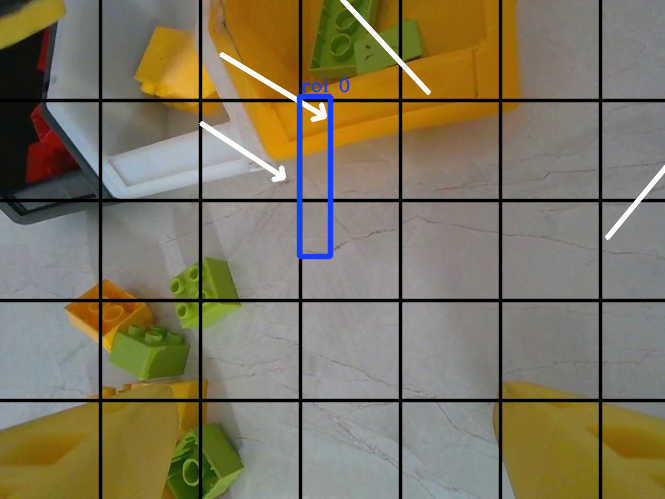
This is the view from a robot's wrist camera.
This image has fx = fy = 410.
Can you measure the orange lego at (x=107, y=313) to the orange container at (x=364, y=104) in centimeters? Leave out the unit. 20.5
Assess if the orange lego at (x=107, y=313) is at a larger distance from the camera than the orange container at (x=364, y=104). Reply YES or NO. YES
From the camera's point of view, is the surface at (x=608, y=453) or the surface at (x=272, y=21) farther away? surface at (x=272, y=21)
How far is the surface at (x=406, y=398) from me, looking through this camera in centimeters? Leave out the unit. 19.3
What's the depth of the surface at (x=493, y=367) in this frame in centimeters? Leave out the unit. 17.8
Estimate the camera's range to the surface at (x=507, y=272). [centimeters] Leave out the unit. 18.2
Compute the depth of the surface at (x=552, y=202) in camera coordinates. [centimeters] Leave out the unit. 17.9
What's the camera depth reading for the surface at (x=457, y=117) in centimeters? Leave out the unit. 17.5
